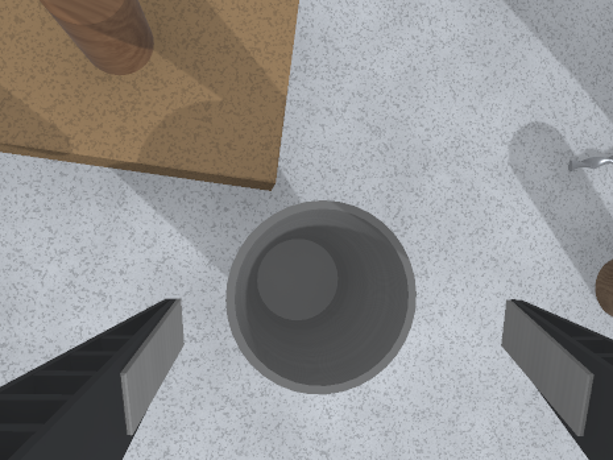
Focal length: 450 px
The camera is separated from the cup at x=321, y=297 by 0.232 metres.
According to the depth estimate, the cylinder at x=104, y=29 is 0.153 metres from the camera.
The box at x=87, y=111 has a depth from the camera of 0.190 metres.
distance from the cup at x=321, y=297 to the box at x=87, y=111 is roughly 0.137 metres
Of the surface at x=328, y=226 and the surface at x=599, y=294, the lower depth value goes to the surface at x=328, y=226.
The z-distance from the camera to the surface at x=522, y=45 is 0.257 metres.
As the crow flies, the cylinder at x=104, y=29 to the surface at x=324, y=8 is 0.128 metres.
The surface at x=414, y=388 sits 0.242 metres from the camera.
